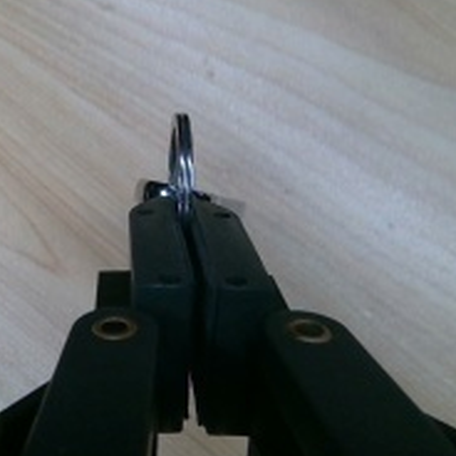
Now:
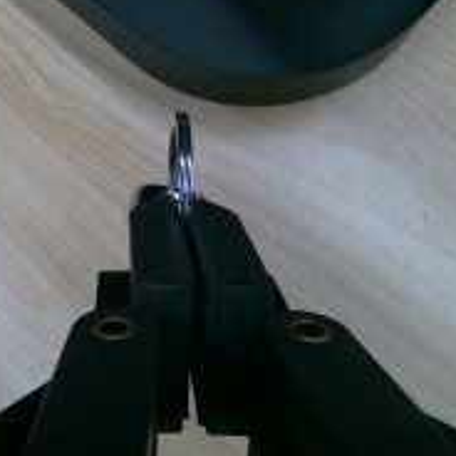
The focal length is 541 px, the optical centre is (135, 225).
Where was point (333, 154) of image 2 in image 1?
out of view
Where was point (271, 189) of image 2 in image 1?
[202, 20]
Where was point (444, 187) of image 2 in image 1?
out of view
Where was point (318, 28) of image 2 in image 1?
out of view
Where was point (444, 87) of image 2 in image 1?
out of view
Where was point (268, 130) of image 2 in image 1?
out of view
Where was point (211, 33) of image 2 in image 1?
out of view
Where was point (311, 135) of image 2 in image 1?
out of view
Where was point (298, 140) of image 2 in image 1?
out of view
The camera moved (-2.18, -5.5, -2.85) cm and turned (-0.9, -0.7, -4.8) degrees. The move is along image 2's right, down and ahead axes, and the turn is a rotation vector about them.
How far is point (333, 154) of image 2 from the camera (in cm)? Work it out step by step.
In image 1: out of view, so can't triangulate
Depth: about 20.7 cm
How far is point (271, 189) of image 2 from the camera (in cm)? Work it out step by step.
In image 1: (202, 20)
Lens distortion: small
Corrected for the turn = (202, 20) rotated by (0.9, 0.7, 4.8) degrees = (227, 17)
Disparity in y = 17 - 189 = -172 px
Pixels from centre = 17 - 225 = -208 px
Depth = (focal length * move down - pixels from centre * move ahead) / disparity = (541 * (-5.5) - (-208) * (-2.85)) / (-172) = (-2975.5 - 592.8) / (-172) = -3568.3 / (-172) = 20.7 cm
